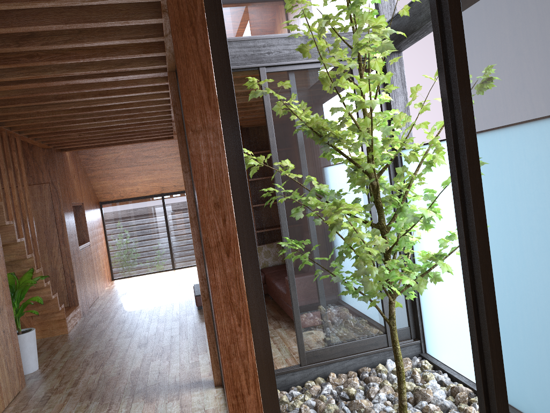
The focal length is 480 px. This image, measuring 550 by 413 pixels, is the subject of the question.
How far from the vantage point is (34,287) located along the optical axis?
5015mm

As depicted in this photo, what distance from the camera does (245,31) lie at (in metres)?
3.50

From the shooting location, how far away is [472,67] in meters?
1.59

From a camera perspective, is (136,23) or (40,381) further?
(40,381)

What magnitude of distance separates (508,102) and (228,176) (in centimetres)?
99

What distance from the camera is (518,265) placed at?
164 centimetres

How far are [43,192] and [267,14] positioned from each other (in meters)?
4.28

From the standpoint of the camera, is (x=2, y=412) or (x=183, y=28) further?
(x=2, y=412)

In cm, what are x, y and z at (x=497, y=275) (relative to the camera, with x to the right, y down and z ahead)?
(73, 22, 162)

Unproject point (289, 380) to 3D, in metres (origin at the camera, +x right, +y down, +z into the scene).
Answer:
(0.05, 1.29, 3.60)

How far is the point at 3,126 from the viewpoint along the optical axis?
4.45 metres

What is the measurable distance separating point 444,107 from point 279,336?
3.26 meters

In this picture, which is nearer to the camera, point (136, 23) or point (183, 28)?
point (183, 28)

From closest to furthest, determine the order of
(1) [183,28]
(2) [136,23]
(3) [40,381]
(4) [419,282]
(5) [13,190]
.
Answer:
1. (1) [183,28]
2. (2) [136,23]
3. (4) [419,282]
4. (3) [40,381]
5. (5) [13,190]

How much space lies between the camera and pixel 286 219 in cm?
358

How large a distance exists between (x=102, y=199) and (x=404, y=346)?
7148mm

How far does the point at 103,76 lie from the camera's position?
3.28 m

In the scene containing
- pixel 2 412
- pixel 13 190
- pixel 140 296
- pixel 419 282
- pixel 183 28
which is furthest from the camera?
pixel 140 296

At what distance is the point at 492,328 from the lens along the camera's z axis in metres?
1.61

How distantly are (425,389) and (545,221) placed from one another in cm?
184

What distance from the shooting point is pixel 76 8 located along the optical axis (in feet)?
7.50

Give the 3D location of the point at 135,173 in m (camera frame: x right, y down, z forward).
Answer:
(-2.72, -0.65, 8.75)

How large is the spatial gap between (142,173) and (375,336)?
6.26 metres
